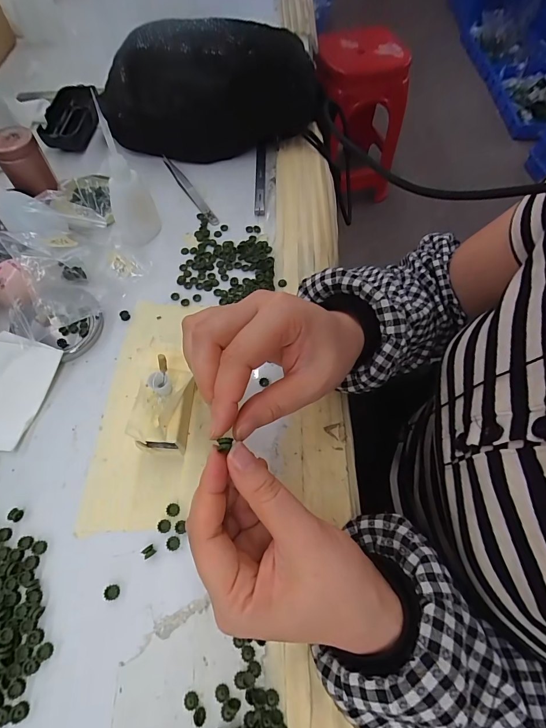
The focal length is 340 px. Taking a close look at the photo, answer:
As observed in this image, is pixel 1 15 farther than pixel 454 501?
Yes

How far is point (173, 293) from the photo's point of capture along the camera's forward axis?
1.057 feet

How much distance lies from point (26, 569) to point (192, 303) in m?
0.240

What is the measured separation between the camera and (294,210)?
1.239 feet

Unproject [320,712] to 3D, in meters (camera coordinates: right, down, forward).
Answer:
(0.025, 0.195, 0.186)

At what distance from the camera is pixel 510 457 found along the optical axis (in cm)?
20.8

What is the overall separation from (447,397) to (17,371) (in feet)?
1.134

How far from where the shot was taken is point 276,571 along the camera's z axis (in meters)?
0.165

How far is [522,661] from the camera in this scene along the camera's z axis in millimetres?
204

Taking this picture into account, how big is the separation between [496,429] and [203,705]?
9.42 inches

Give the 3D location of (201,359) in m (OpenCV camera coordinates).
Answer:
(-0.040, -0.002, 0.179)

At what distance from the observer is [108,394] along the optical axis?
276 mm

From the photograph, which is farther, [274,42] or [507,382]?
[274,42]

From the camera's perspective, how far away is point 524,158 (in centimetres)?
168.8

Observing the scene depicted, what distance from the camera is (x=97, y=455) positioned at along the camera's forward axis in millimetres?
251

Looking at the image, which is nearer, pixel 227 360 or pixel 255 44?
pixel 227 360

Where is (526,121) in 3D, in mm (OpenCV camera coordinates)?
(1188, -1151, 1756)

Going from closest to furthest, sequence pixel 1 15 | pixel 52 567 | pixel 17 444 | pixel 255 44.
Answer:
pixel 52 567, pixel 17 444, pixel 255 44, pixel 1 15

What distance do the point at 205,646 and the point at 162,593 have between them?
41 millimetres

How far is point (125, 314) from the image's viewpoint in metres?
0.306

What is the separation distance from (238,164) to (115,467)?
14.78 inches

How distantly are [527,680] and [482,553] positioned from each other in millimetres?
70

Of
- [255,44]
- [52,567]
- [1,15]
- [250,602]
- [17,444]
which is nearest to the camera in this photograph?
[250,602]
